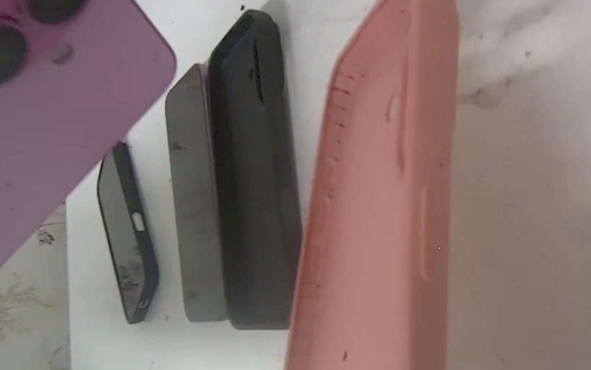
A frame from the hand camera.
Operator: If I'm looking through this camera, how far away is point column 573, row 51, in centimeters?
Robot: Point column 573, row 51 sits about 12.0 centimeters away.
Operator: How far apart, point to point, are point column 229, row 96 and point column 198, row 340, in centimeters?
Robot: About 15.7 centimeters, straight-line.
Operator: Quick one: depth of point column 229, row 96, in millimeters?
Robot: 302 millimeters, roughly.
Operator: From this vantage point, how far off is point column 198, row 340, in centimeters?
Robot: Somewhere near 35.4 centimeters.
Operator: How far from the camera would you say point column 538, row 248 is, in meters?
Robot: That's 0.129 meters.
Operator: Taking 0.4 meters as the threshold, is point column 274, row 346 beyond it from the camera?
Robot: No.
